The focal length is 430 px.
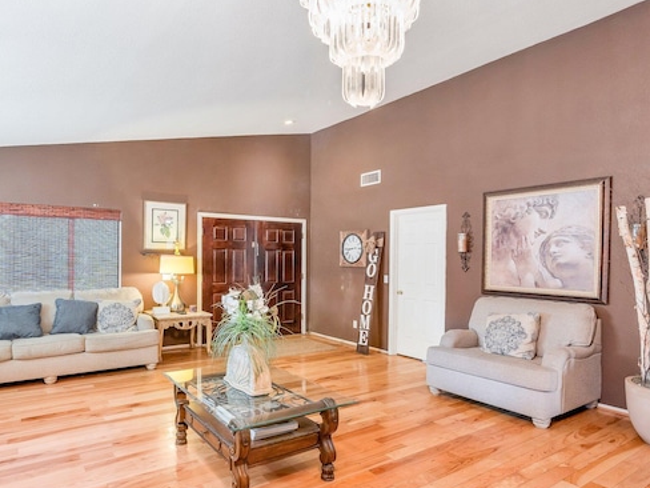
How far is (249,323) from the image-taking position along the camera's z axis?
8.80 feet

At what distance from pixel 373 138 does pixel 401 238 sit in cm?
148

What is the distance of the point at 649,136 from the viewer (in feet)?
12.6

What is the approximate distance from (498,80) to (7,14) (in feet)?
14.5

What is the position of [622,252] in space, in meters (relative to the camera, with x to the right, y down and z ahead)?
(2.52, 0.08, 3.94)

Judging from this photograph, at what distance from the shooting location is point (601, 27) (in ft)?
13.5

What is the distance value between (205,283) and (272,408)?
4020 mm

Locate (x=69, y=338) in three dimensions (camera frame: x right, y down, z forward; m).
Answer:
(-2.68, 0.99, 4.32)

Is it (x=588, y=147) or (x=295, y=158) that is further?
(x=295, y=158)

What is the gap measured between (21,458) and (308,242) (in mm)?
5112

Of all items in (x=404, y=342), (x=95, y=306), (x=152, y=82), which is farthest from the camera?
(x=404, y=342)

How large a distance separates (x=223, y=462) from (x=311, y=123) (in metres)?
5.06

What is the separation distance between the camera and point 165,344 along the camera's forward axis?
5.80m

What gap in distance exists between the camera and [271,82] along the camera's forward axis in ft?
14.3

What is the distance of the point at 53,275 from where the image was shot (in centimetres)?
503

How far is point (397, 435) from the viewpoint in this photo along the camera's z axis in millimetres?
3214

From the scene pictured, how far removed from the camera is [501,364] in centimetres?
374

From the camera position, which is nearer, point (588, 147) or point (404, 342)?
point (588, 147)

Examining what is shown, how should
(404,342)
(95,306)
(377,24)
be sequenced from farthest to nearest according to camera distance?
(404,342) > (95,306) > (377,24)

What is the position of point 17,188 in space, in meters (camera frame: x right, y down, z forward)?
(-3.62, -0.65, 4.83)

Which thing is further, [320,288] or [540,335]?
[320,288]

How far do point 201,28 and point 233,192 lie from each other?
3655 millimetres

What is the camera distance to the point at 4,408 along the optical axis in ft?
11.3
